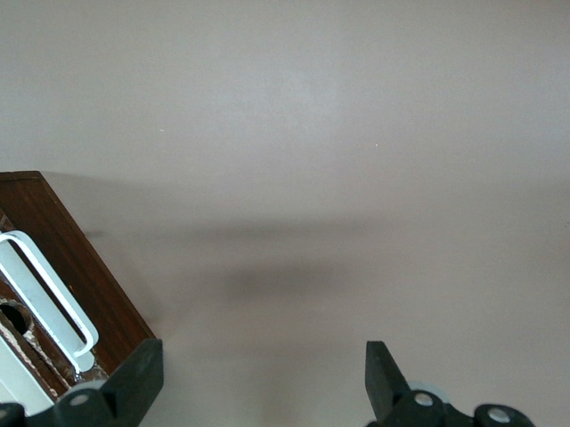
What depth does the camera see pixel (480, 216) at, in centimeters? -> 56.8 cm.
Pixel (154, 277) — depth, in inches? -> 23.2 in.
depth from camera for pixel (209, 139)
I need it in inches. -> 21.2 in.
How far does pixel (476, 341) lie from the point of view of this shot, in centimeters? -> 61.8 cm.
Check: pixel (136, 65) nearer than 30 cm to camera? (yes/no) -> No.
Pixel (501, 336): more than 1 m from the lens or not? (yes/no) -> No.
